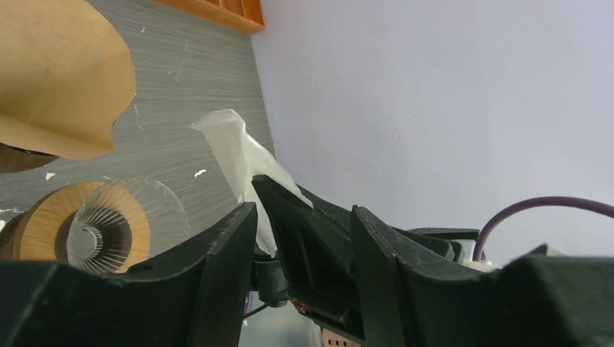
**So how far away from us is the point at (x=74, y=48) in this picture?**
In this image, the depth of the point at (x=74, y=48) is roughly 8.4in.

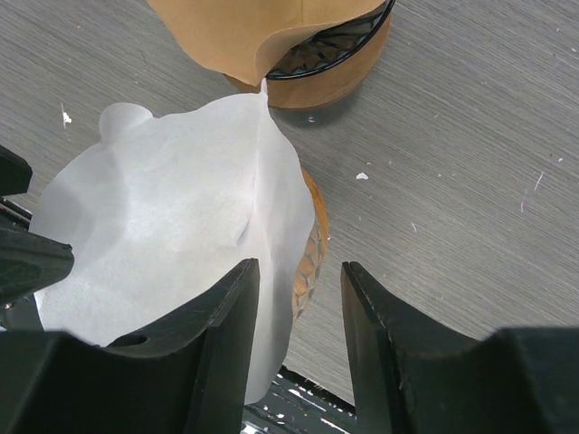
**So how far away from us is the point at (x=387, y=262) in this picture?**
In this image, the depth of the point at (x=387, y=262) is roughly 13.9in.

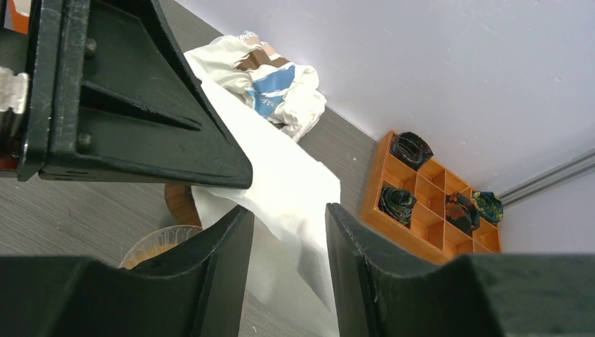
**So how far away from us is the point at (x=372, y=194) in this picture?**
In this image, the depth of the point at (x=372, y=194) is roughly 24.2in.

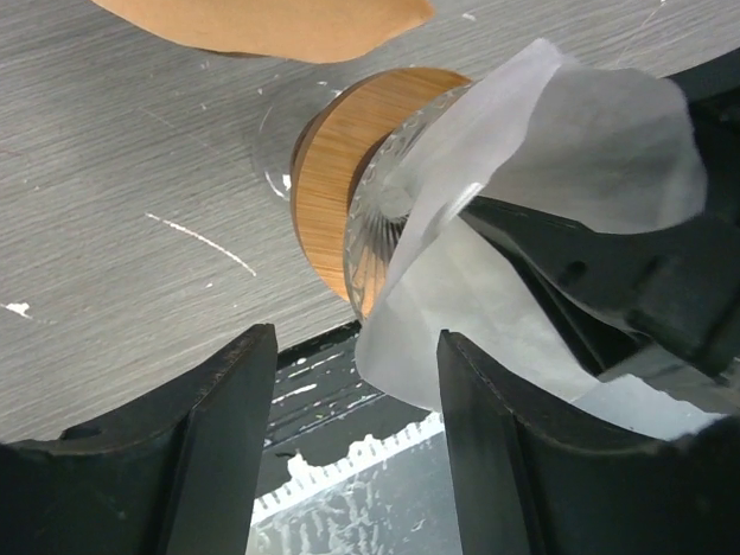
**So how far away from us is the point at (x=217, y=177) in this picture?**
In this image, the depth of the point at (x=217, y=177) is roughly 12.5in.

